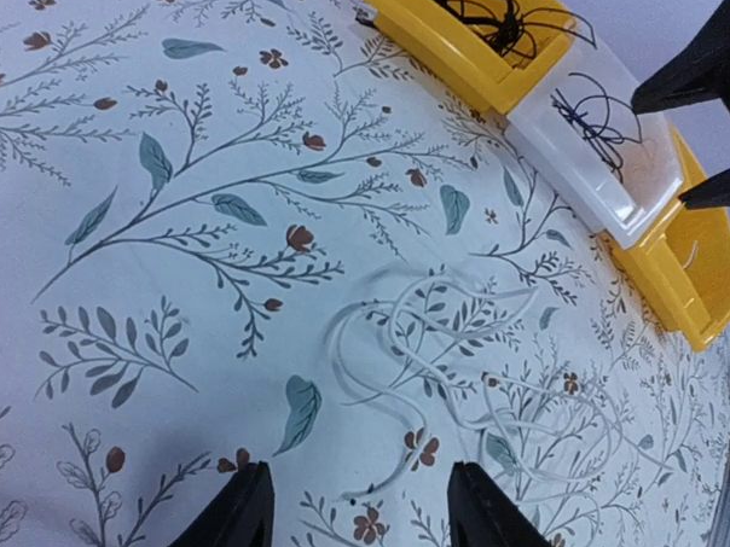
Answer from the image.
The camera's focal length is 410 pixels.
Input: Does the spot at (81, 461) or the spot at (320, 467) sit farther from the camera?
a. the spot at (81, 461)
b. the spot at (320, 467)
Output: b
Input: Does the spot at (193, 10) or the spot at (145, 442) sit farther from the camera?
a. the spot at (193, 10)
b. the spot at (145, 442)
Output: a
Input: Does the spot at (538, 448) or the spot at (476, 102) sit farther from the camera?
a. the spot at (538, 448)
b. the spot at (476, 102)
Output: b
